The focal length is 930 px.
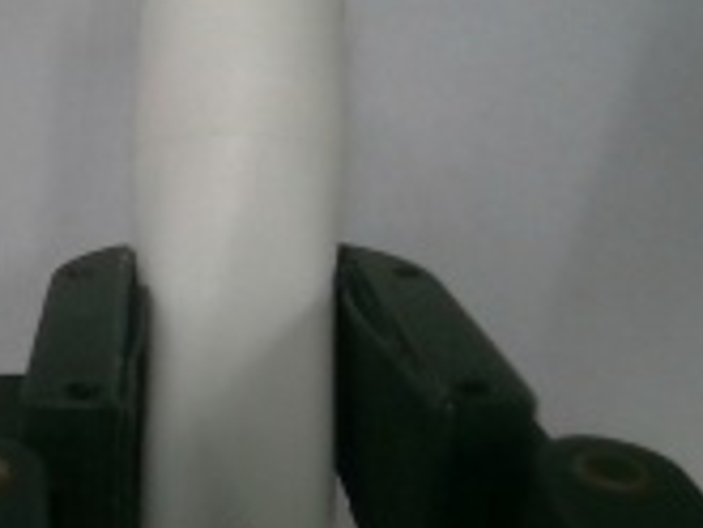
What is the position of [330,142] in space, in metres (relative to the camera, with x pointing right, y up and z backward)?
(-0.002, 0.011, -0.089)

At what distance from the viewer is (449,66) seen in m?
0.129

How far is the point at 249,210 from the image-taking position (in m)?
0.082

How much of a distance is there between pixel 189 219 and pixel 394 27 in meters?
0.058

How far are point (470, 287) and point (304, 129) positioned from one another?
42 mm

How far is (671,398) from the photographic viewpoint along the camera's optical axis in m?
0.123

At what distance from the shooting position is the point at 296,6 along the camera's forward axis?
88 mm

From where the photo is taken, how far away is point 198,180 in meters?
0.082

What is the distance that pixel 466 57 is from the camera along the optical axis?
129 mm

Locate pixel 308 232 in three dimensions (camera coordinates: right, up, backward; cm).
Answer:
(-0.4, 0.3, -8.4)

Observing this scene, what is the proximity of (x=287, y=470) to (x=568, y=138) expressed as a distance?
0.225 ft

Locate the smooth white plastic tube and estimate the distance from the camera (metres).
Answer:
[236, 189], 0.082 metres

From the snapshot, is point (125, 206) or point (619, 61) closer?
point (125, 206)

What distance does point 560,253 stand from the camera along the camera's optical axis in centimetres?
12.5

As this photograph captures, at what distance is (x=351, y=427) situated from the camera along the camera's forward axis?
3.41 inches

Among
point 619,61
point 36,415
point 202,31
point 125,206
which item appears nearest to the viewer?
point 36,415

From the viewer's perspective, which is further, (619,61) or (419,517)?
(619,61)

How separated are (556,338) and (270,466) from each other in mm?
54
